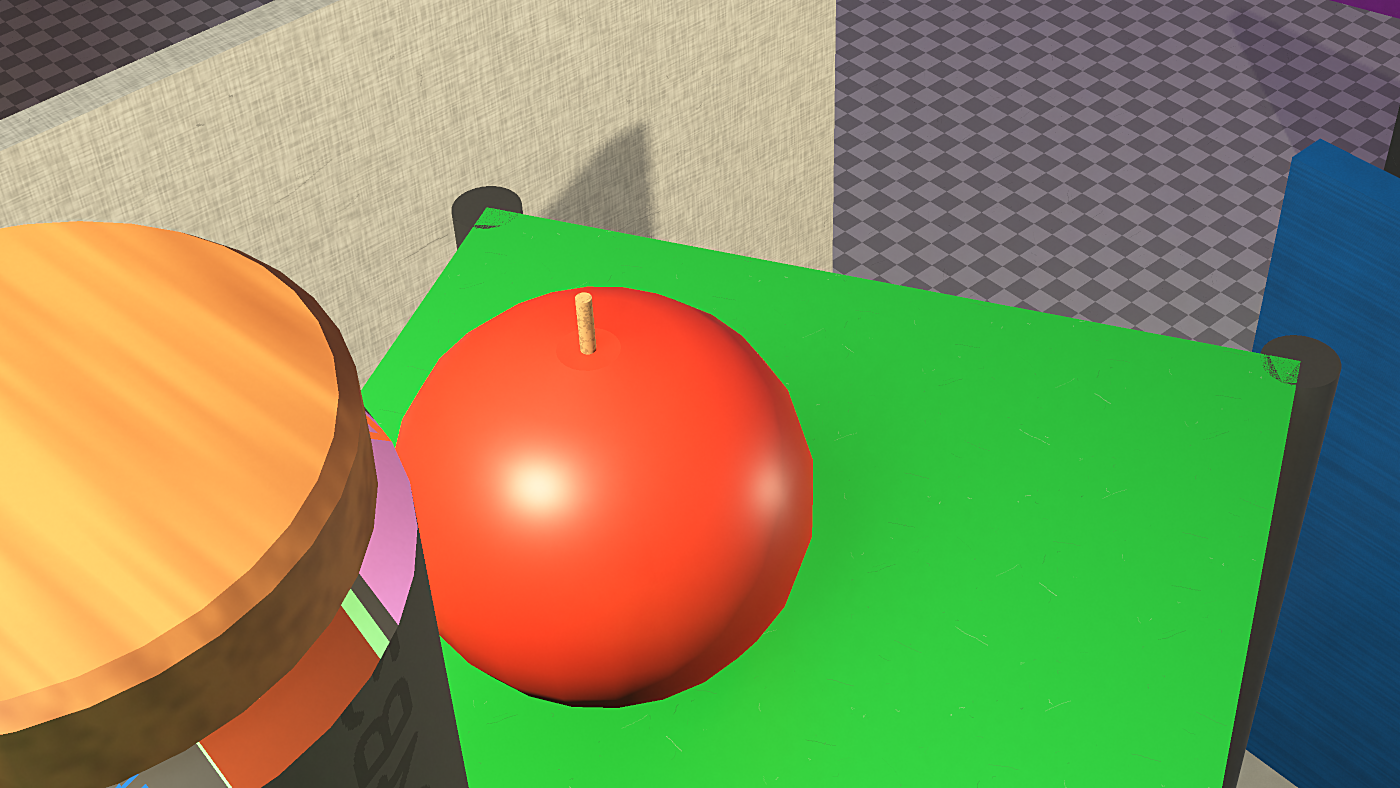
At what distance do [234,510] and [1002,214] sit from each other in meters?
2.692

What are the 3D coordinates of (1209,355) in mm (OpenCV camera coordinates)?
(101, -8, 388)

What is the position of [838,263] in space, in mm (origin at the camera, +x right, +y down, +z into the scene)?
(194, -183, 2751)

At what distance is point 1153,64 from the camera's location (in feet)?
10.125

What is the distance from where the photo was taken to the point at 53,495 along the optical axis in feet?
0.612

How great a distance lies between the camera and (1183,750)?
31.8 centimetres

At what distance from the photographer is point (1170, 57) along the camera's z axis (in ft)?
10.166

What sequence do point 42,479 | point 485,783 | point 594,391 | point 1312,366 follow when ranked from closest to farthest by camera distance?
point 42,479 → point 594,391 → point 485,783 → point 1312,366

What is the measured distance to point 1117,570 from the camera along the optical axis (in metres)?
0.347

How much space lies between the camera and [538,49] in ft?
3.112

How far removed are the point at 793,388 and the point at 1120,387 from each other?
0.063m

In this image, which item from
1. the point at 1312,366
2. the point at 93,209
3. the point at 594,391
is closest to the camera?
the point at 594,391

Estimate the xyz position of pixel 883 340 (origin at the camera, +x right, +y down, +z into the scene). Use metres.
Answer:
(0.037, -0.011, 0.394)

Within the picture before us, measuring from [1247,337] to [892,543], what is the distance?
235.9 centimetres

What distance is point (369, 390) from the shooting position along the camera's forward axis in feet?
1.275

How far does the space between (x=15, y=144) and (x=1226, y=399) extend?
22.02 inches

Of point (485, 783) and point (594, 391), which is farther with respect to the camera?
point (485, 783)

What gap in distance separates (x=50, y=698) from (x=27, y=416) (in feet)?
0.120

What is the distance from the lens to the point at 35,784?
0.174 metres

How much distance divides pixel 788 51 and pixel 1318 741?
0.465m

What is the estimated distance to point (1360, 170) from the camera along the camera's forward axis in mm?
846

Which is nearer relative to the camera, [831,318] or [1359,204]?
[831,318]

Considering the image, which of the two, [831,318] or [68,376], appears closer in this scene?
[68,376]
